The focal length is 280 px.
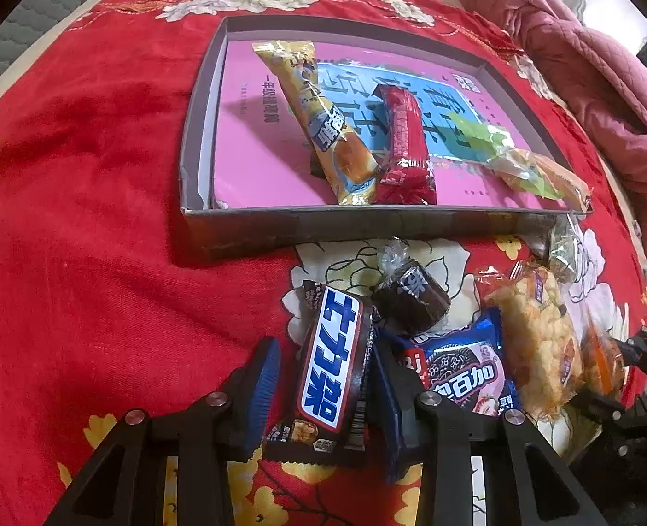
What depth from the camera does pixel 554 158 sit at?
0.193 m

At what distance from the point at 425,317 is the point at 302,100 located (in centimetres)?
11.7

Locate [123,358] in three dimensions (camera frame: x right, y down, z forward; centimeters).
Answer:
(-8.1, 3.8, 8.9)

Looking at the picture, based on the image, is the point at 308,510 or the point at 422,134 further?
the point at 422,134

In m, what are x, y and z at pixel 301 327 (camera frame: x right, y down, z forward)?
(-0.009, 0.027, 0.116)

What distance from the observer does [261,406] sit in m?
0.081

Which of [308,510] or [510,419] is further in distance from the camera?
[308,510]

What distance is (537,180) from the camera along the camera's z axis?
0.474ft

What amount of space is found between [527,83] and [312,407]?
0.563 m

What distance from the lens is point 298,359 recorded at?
0.353 feet

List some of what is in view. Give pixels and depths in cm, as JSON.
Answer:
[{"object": "chocolate bar", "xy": [333, 370], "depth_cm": 10.0}, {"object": "tray", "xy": [379, 225], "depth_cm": 12.3}]

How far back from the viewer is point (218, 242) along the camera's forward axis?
114 mm

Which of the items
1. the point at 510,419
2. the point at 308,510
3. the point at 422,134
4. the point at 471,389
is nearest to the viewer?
the point at 510,419

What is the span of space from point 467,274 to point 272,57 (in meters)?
0.161

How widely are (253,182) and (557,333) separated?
0.186m

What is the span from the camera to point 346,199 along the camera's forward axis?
132mm

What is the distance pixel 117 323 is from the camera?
0.306ft

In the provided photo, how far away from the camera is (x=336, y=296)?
113 mm
